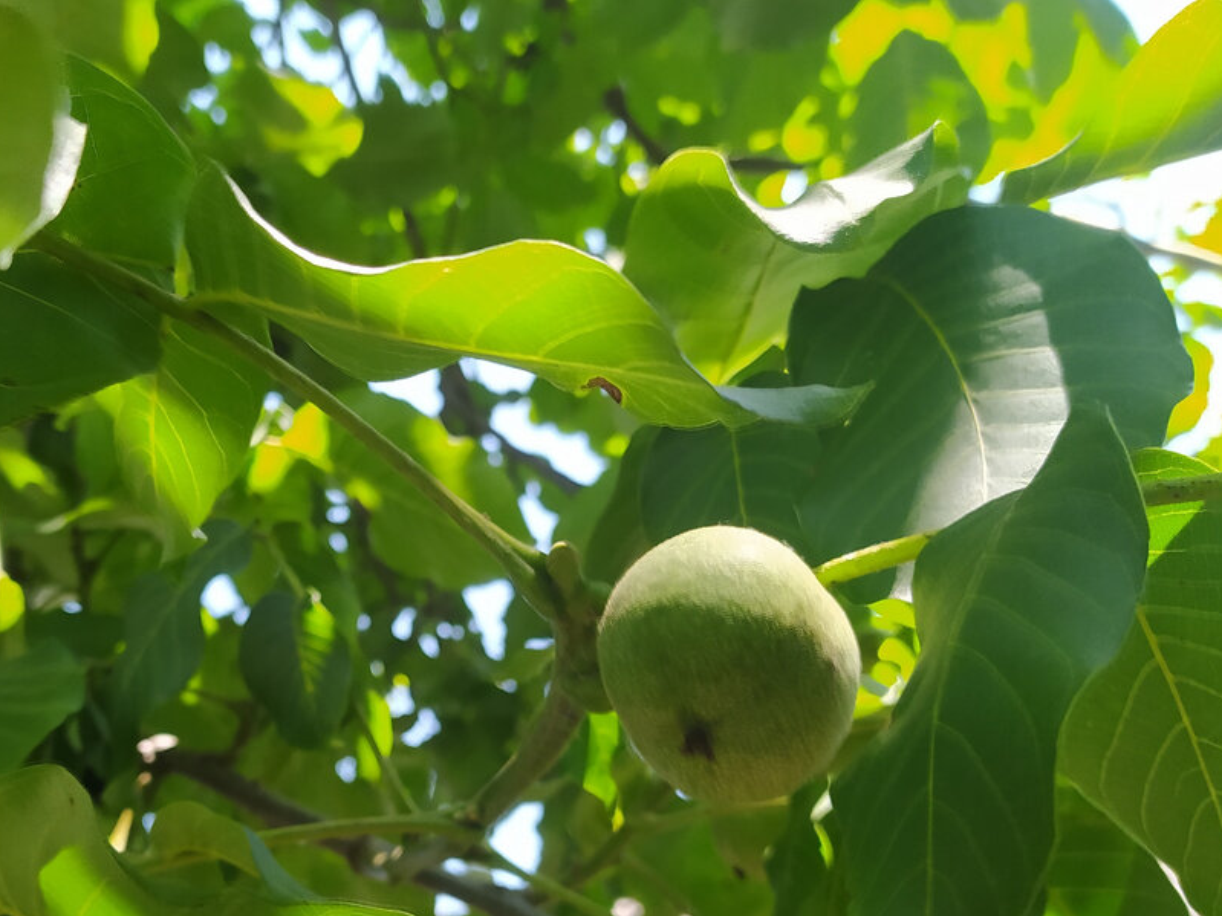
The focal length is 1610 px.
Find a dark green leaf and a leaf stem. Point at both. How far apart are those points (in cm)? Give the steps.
Dark green leaf: at (987, 716), depth ~ 24.1 cm
Leaf stem: at (335, 409), depth ~ 27.7 cm
Offset in the image plane ~ 11.1 cm
Depth offset = 27.7 - 24.1 = 3.6 cm
Distance = sqrt(offset in the image plane**2 + depth offset**2) = sqrt(11.1**2 + 3.6**2) = 11.7 cm
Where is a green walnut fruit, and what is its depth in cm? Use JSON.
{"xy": [730, 667], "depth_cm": 24.8}
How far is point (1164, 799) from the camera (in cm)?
28.8
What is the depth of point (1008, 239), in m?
0.299
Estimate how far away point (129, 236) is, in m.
0.284
